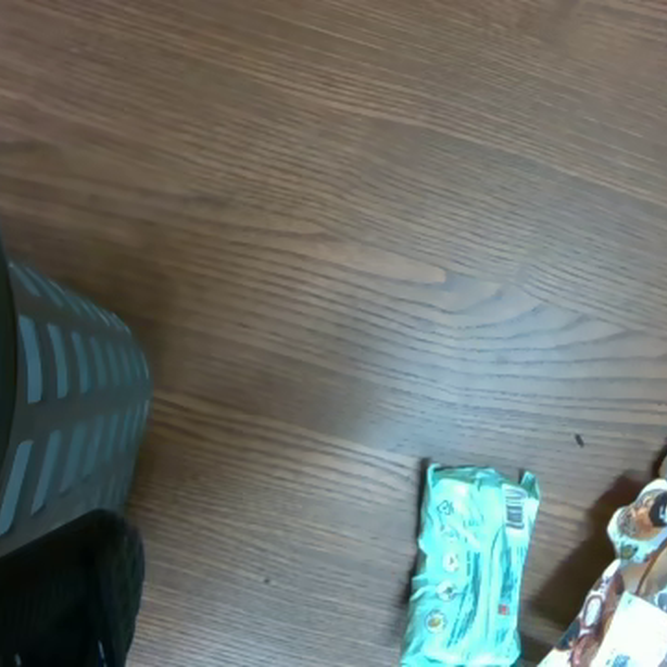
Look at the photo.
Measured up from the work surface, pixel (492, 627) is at 38 millimeters.
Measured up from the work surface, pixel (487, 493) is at 24 millimeters.
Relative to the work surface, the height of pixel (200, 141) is 0 millimeters.
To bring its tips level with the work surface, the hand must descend 293 millimeters.
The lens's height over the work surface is 389 millimeters.
